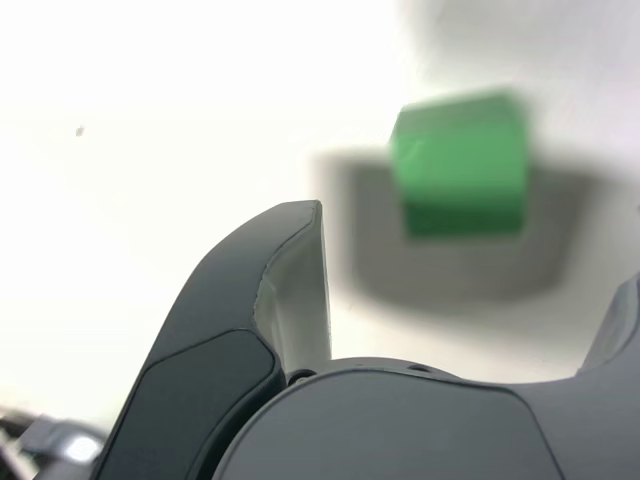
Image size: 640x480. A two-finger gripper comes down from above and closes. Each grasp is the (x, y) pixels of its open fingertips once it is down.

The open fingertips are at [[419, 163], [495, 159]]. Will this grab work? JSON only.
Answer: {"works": false, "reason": "too_narrow"}

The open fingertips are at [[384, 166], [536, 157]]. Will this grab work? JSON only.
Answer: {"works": true}

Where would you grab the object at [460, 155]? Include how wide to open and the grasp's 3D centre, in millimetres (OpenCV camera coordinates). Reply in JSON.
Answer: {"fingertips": [[373, 164], [548, 145]], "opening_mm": 62, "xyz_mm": [51, -32, 144]}

